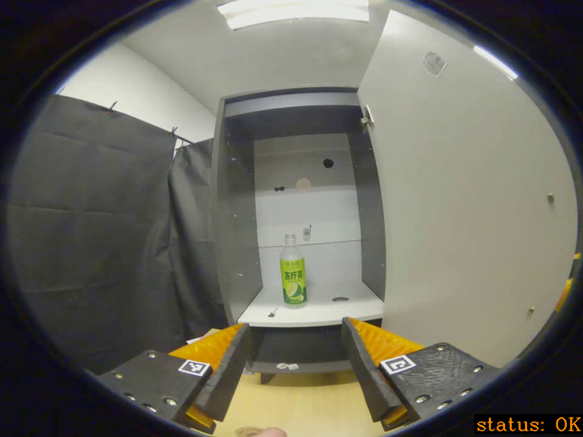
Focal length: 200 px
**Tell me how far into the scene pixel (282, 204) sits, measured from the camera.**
649 millimeters from the camera.

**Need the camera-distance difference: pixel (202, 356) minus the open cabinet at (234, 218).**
Estimated -376 millimeters.

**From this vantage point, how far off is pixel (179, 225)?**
Depth: 981 millimeters.

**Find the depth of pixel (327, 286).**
Somewhere near 584 millimeters.

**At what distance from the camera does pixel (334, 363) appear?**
About 369 millimeters.

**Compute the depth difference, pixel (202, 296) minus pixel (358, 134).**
Around 425 millimeters deeper.

